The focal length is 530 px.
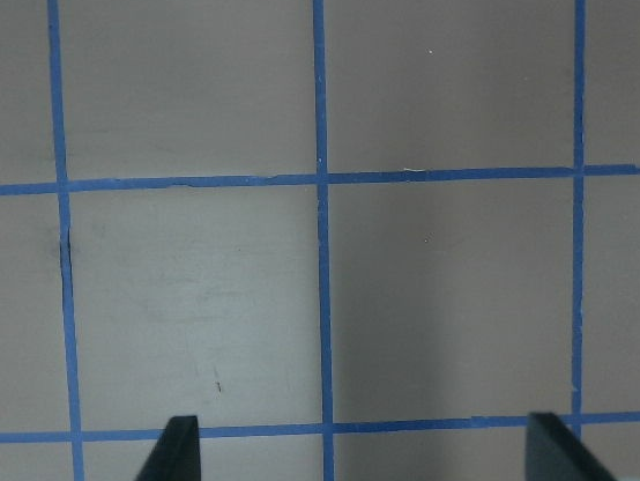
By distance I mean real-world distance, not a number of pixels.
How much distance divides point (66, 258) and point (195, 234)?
0.404 ft

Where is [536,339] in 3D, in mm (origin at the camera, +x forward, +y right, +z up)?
(515, 208, -95)

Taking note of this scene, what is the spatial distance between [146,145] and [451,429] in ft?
1.300

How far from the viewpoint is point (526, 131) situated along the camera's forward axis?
1.636 feet

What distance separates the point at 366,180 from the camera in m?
0.499

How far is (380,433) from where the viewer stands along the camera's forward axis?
1.702 ft

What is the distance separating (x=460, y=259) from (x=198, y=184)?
10.10 inches

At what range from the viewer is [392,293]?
0.508m

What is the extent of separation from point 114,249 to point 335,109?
24.4cm

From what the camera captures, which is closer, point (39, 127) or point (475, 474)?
point (39, 127)

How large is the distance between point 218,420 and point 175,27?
370mm

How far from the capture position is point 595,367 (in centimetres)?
51.8

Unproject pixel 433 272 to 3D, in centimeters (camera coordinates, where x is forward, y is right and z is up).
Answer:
(50.8, 10.8, -3.0)

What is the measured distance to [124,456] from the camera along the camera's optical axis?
1.694 feet

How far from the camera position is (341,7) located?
0.486 metres

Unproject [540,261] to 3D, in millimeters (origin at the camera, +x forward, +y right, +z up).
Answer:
(509, 209, -20)

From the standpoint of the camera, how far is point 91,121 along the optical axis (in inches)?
19.31

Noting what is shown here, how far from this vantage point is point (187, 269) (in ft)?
1.651

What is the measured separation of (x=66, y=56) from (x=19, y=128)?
80 millimetres
